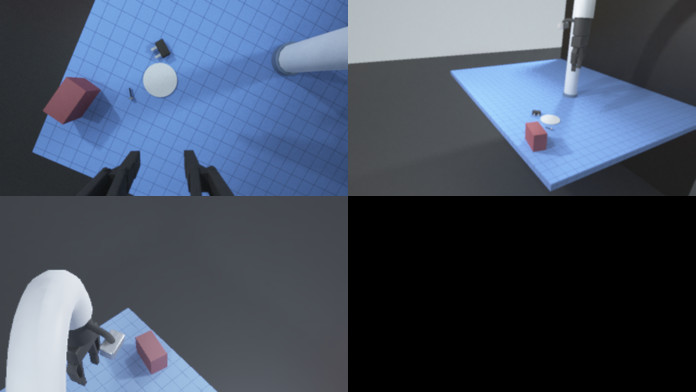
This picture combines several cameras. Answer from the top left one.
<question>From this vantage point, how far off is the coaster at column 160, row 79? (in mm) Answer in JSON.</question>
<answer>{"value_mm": 415}</answer>
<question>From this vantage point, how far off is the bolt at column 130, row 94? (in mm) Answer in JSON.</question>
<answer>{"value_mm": 413}</answer>
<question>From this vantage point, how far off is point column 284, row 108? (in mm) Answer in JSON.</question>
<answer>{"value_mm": 436}</answer>
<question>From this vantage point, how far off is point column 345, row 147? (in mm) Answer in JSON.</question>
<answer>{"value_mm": 453}</answer>
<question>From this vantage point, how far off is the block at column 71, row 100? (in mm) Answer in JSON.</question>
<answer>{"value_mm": 345}</answer>
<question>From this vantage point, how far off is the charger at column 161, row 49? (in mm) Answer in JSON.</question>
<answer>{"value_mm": 392}</answer>
